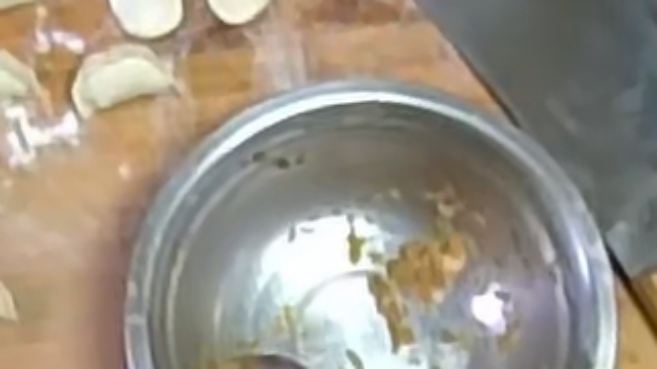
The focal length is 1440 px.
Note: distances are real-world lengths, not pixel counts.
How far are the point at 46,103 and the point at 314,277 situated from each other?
134 mm

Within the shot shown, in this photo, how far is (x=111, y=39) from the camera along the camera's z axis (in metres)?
0.615

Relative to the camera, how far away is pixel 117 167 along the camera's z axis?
0.598 meters

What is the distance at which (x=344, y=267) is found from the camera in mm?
587

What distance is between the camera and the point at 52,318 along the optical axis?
0.576 metres

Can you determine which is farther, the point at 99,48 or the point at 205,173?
the point at 99,48

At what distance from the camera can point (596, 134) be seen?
60.6cm

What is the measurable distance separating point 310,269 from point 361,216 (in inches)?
1.19

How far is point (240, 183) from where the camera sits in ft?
1.810

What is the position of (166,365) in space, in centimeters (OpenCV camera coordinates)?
(-5.9, 6.6, 52.0)

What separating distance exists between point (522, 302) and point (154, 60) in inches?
7.07

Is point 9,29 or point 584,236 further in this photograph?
point 9,29

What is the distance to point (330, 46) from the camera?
2.021ft

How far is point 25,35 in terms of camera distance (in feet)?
1.992

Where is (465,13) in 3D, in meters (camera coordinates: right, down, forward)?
(0.059, -0.073, 0.624)

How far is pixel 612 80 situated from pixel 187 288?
0.675ft

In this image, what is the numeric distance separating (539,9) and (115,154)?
192 mm

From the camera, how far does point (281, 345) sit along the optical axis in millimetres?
581

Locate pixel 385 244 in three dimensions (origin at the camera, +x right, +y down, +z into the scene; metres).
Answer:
(0.023, 0.025, 0.589)

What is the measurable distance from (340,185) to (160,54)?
0.319 feet

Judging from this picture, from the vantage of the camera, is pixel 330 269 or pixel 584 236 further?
pixel 330 269
